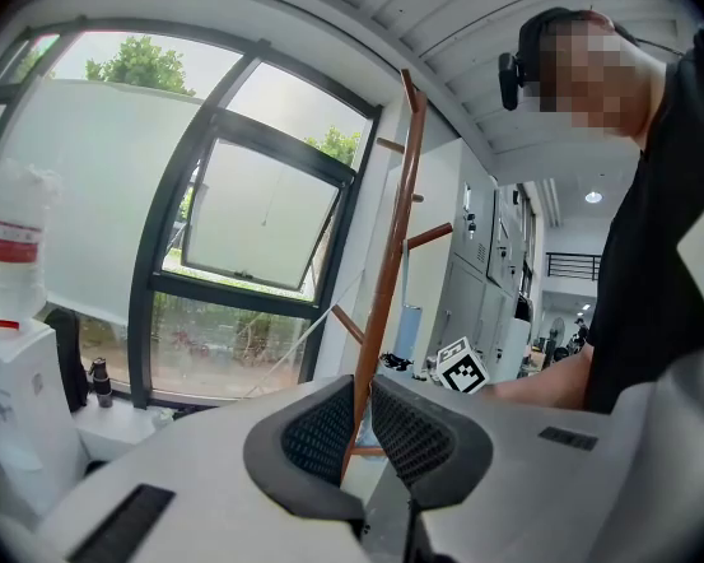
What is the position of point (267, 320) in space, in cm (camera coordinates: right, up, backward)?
(-55.2, -25.4, -119.9)

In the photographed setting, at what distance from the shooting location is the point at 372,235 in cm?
94.5

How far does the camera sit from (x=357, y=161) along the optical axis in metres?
1.225

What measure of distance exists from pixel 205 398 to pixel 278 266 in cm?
101.5

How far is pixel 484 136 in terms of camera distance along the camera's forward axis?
144.3 centimetres

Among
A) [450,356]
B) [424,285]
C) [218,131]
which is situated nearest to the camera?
[450,356]

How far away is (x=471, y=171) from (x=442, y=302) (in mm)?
540

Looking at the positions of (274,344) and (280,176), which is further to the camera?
(274,344)

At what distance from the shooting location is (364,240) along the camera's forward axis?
40.01 inches

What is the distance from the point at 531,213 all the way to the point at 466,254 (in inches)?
288.89

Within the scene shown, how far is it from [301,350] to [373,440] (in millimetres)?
1052

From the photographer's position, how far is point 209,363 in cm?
104.4

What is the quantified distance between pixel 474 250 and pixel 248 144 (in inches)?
50.23

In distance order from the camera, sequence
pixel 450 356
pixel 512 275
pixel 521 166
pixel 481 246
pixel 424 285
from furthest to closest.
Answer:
pixel 521 166 > pixel 512 275 > pixel 481 246 > pixel 424 285 > pixel 450 356

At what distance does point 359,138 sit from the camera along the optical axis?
4.268ft

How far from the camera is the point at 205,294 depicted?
0.838m

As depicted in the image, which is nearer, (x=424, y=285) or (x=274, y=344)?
(x=424, y=285)

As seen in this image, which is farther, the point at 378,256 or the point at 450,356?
the point at 378,256

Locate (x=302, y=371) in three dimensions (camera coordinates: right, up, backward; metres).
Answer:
(-0.335, -0.599, -1.199)

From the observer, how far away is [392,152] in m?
1.004

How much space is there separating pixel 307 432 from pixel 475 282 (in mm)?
784

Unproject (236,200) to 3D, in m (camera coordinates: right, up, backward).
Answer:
(-0.718, 0.499, -1.048)

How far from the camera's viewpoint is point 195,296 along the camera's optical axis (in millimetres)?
817
